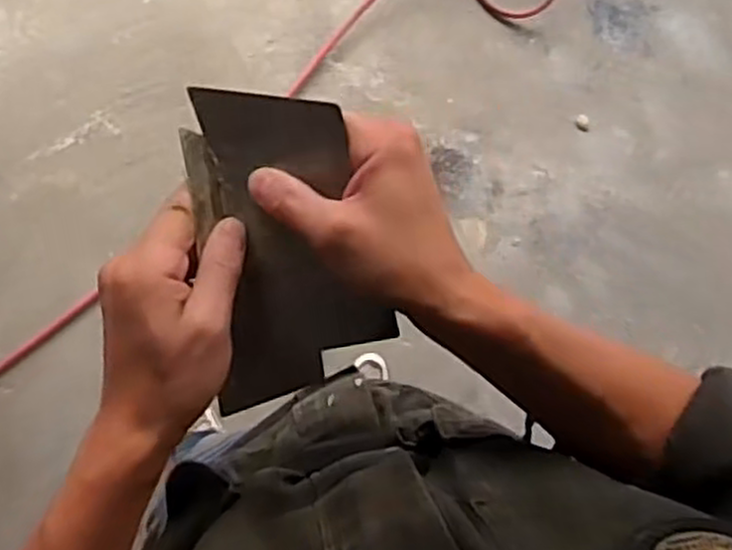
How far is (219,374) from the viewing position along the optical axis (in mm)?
369

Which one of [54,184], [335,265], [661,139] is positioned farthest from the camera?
[661,139]

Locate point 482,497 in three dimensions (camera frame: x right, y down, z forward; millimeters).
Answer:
(58, 110, 384)

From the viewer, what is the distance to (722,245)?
167.2cm

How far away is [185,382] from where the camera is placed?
357 millimetres

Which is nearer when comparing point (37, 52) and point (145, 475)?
point (145, 475)

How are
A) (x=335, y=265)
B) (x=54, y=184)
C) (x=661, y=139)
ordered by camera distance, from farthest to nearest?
(x=661, y=139)
(x=54, y=184)
(x=335, y=265)

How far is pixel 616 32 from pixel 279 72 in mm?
695

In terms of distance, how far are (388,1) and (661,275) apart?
31.68 inches

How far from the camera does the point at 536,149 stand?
5.147 ft

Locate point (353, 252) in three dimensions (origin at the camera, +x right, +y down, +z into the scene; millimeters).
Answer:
(-6, -10, 350)

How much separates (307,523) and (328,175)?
0.589 feet

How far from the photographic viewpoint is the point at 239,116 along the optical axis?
376 mm

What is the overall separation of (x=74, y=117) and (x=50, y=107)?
4.6cm

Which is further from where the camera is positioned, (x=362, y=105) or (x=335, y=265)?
(x=362, y=105)

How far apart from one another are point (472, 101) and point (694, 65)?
49.0 cm

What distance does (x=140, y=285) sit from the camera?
348mm

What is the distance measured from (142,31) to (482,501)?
1.307m

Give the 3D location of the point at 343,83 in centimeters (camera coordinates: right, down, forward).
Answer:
(-4.4, -37.1, 149.3)

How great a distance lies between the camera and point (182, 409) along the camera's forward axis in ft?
1.186

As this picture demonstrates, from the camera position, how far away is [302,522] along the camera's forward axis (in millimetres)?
402

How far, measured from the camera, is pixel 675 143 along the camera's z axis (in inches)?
63.57

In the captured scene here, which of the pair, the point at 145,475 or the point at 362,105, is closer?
the point at 145,475
